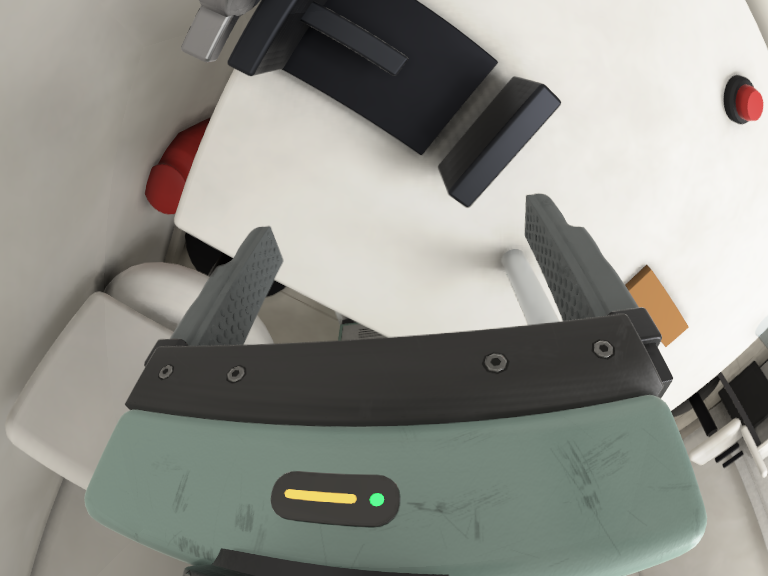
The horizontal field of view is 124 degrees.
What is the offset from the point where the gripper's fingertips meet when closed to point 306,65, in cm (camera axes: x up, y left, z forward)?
(14.0, 6.3, 7.5)

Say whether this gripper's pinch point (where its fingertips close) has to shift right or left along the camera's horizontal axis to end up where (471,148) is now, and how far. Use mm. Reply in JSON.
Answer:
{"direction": "right", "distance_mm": 56}

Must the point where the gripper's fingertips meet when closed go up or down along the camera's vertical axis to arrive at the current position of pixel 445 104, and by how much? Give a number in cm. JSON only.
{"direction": "up", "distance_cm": 11.4}

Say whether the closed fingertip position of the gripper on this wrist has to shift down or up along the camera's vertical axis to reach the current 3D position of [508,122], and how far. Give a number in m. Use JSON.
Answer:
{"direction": "up", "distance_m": 0.078}

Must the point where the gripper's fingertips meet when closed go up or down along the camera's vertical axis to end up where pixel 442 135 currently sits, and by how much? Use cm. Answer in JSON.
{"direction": "up", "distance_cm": 10.1}

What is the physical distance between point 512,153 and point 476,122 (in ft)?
0.178

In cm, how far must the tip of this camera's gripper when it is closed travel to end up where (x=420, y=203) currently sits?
17.3

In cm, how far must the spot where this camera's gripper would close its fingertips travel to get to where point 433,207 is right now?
17.6

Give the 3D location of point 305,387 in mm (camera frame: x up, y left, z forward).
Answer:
(-18, 14, 62)

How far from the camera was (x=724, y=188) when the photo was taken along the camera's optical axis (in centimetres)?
27.6

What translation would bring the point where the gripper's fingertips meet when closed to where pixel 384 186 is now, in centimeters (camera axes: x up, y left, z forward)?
(6.3, 0.5, 15.3)

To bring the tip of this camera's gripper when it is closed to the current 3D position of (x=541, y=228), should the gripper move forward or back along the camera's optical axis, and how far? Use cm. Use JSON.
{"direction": "back", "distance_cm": 3.3}

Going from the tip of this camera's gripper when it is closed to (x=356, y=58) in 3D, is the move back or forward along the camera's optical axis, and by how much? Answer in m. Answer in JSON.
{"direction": "forward", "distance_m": 0.073}

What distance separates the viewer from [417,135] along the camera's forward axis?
0.261 meters

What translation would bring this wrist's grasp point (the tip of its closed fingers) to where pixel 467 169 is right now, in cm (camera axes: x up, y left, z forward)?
(5.2, -4.9, 6.9)

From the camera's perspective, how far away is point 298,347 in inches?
2.77

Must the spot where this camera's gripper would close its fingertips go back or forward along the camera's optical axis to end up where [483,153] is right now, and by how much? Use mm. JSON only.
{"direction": "forward", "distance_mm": 61}

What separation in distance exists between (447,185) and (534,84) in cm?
9.3

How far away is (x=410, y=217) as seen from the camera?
32.2 centimetres

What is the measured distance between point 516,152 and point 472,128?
0.175ft
